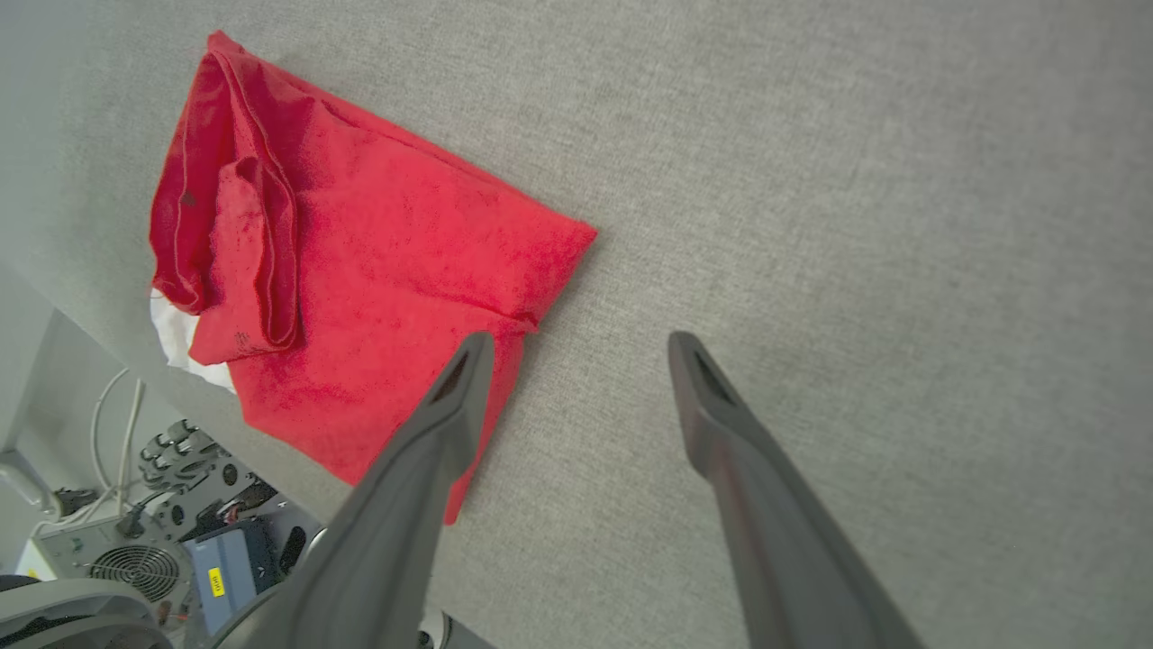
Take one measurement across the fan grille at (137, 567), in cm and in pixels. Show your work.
Real span ≈ 11.6 cm
Edge pixels: (103, 554), (176, 582)
Span in pixels = √((176 - 103)² + (582 - 554)²) = 78 px
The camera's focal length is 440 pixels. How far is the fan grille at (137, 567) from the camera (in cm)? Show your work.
Distance = focal length × real span / span in pixels = 440 × 11.6 / 78 = 65.4 cm
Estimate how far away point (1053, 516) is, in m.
0.144
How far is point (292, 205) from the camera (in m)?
0.199
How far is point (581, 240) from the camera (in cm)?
18.0
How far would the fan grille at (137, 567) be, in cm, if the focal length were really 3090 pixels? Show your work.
Distance = focal length × real span / span in pixels = 3090 × 11.6 / 78 = 459.5 cm
